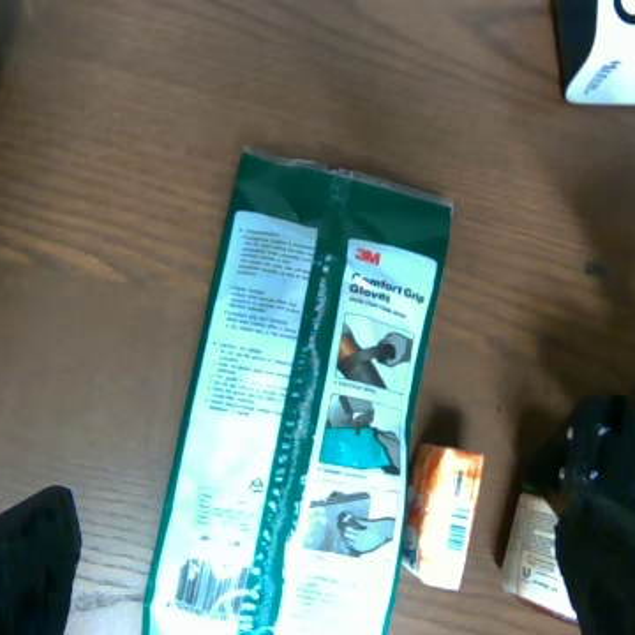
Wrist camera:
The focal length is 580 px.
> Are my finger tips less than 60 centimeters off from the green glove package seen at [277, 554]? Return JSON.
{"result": true}
